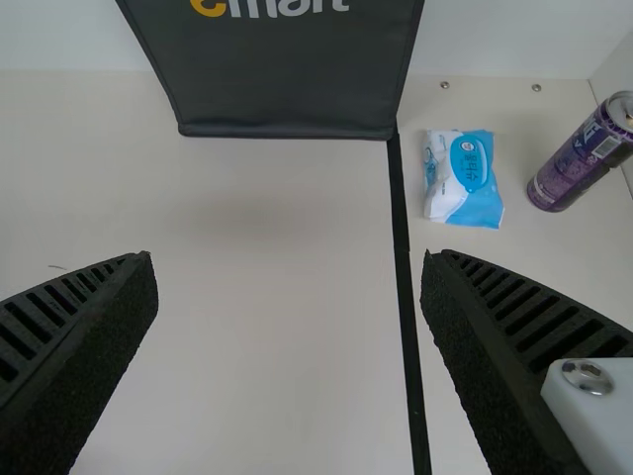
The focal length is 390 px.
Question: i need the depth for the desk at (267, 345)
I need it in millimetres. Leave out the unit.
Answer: 423

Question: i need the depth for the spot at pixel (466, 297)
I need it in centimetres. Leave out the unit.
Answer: 9.0

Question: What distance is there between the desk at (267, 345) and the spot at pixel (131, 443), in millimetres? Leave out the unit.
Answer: 162

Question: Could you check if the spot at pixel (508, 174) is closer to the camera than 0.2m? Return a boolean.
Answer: false

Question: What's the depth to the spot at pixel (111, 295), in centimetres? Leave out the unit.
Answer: 8.9

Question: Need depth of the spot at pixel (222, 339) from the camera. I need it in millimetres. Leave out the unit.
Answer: 425

